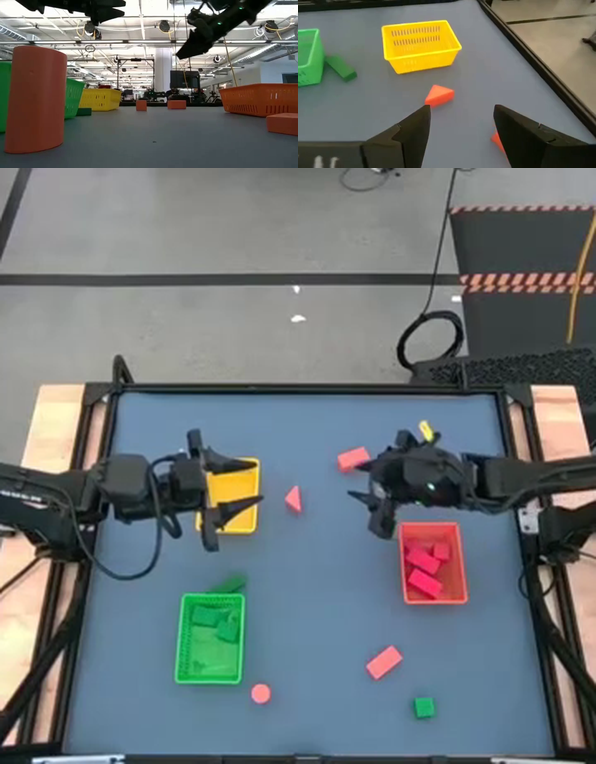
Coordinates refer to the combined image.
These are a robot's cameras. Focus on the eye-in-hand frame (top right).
Ignoring left-right and up-down, how far ahead of the fingers along the gripper's axis is the red triangle block seen at x=438, y=95? Roughly is fine.
Answer:
About 0.15 m
Which way must you shift to be aligned with the red triangle block seen at x=438, y=95: left or right?
Answer:
Left
